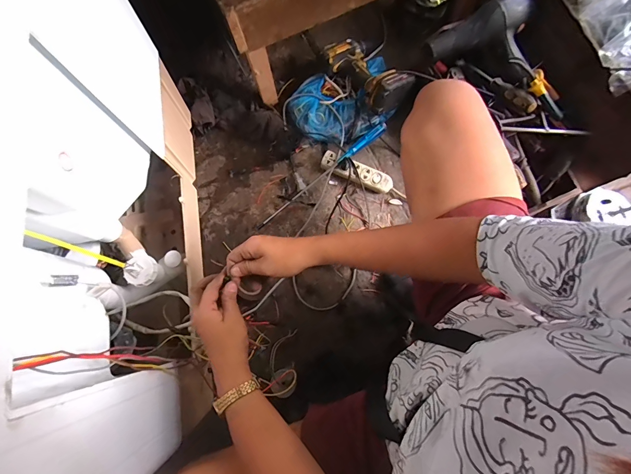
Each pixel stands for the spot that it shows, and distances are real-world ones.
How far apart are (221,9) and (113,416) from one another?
61.7cm

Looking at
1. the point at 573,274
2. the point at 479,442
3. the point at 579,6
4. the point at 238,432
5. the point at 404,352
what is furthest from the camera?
the point at 579,6

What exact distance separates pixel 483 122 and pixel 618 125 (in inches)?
12.67

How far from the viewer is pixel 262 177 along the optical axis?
84.3cm

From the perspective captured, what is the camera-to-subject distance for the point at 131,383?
0.374m

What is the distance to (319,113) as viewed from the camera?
837 millimetres

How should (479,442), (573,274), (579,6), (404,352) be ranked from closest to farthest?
1. (479,442)
2. (573,274)
3. (404,352)
4. (579,6)

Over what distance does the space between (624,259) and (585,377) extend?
8.9cm

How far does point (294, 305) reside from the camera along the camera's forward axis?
778mm

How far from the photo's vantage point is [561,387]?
0.209 meters

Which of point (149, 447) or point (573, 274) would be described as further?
point (149, 447)

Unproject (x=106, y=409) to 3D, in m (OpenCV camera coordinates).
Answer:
(-0.202, 0.166, 0.323)

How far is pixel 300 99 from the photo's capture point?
846 millimetres

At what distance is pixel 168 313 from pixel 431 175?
0.516m

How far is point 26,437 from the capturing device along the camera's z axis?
23.3 centimetres

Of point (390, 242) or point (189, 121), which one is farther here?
point (189, 121)

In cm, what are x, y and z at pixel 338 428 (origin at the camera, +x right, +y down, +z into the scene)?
(3.1, 25.4, 44.2)

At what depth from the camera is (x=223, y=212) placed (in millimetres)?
829

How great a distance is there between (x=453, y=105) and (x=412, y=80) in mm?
302

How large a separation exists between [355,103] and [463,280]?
56.9cm

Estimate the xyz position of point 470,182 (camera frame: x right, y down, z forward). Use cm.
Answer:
(22.4, -7.8, 48.3)

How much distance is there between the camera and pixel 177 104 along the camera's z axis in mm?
711

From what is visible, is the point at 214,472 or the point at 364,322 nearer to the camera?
the point at 214,472
